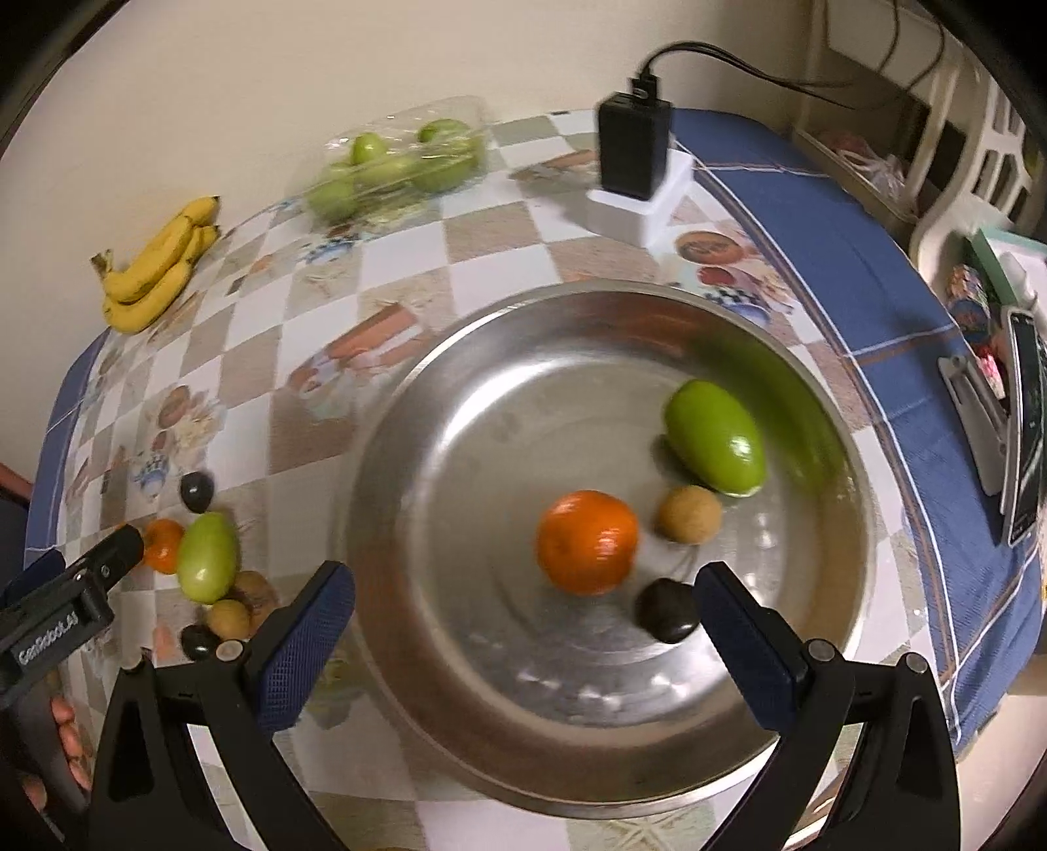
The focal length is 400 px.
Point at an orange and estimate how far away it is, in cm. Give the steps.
Pixel: (587, 536)
Edges: (572, 593), (599, 492)
Apparent span = sqrt((599 - 572)**2 + (593 - 492)**2) = 105 px
True span ~ 3.8 cm
Depth = focal length * true span / apparent span = 400 * 3.8 / 105 = 14.5 cm
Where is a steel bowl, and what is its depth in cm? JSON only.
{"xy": [536, 692], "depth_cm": 14.6}
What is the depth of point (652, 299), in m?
0.18
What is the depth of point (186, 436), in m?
0.23
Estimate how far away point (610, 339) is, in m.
0.19
